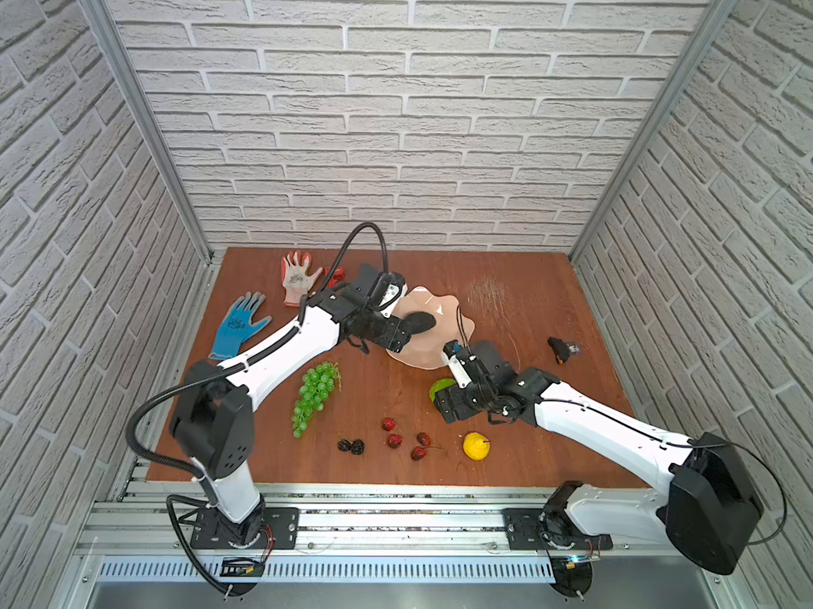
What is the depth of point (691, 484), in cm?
41.4
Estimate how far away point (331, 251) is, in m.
1.27
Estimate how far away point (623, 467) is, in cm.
49.8
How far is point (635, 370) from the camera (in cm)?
99.7
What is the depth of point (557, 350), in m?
1.02
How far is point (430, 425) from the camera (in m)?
0.89
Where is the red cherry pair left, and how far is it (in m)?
(388, 424), 0.871 m
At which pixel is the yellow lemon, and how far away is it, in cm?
(476, 446), 81.8 cm
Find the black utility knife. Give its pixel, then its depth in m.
(562, 350), 1.015 m
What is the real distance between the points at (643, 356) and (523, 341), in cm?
28.1
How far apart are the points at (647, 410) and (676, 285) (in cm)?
32.1
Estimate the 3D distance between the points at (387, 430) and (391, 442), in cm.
3.4
